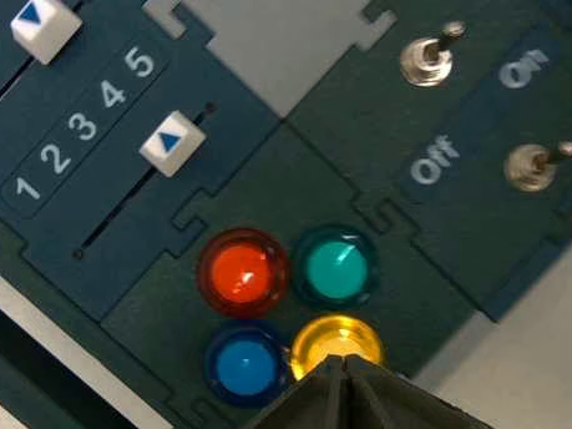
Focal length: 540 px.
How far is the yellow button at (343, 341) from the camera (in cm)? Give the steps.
Real size ≈ 3.2 cm
Endpoints: (290, 351), (378, 336)
Apparent size = √((378 - 290)² + (351 - 336)²) = 89 px
Depth = focal length · real size / apparent size = 540 · 3.2 / 89 = 19.4 cm
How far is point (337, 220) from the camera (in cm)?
19.5
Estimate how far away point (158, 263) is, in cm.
19.3
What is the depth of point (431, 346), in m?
0.201
